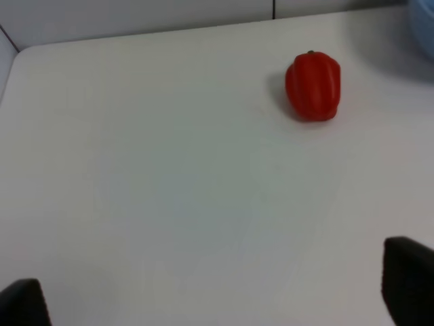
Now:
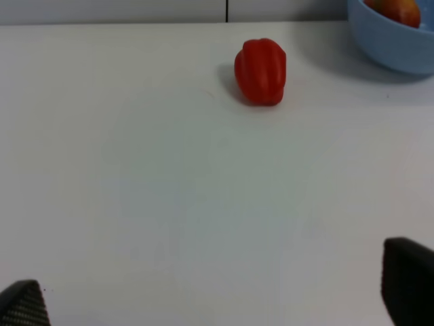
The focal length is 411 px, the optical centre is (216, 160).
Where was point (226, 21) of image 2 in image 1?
[273, 18]
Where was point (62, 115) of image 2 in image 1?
[119, 145]
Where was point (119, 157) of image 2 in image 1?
[176, 190]
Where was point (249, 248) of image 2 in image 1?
[311, 287]
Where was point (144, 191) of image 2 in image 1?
[204, 226]
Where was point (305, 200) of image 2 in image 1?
[366, 231]
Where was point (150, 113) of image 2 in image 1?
[203, 137]
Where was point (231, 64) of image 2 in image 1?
[281, 72]
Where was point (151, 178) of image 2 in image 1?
[209, 211]
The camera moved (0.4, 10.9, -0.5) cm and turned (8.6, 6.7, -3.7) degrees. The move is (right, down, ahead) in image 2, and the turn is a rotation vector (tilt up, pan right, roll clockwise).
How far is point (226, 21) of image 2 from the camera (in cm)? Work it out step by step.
Match in image 1: (273, 18)
Lens distortion: small
Corrected for the turn = (273, 18) rotated by (-8.6, -6.7, 3.7) degrees = (230, 87)
Parallax in y = 87 − 21 = 66 px
Pixels from centre = 87 − 160 = -73 px
Depth = (focal length × move down − pixels from centre × move ahead) ÷ parallax = (411 × 10.9 − (-73) × (-0.5)) ÷ 66 = (4479.9 − 36.5) ÷ 66 = 4443.4 ÷ 66 = 67.3 cm
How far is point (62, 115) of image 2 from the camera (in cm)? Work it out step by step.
Match in image 1: (119, 145)
Lens distortion: small
Corrected for the turn = (119, 145) rotated by (-8.6, -6.7, 3.7) degrees = (65, 199)
Parallax in y = 199 − 115 = 84 px
Pixels from centre = 199 − 160 = 39 px
Depth = (focal length × move down − pixels from centre × move ahead) ÷ parallax = (411 × 10.9 − 39 × (-0.5)) ÷ 84 = (4479.9 − (-19.5)) ÷ 84 = 4499.4 ÷ 84 = 53.6 cm
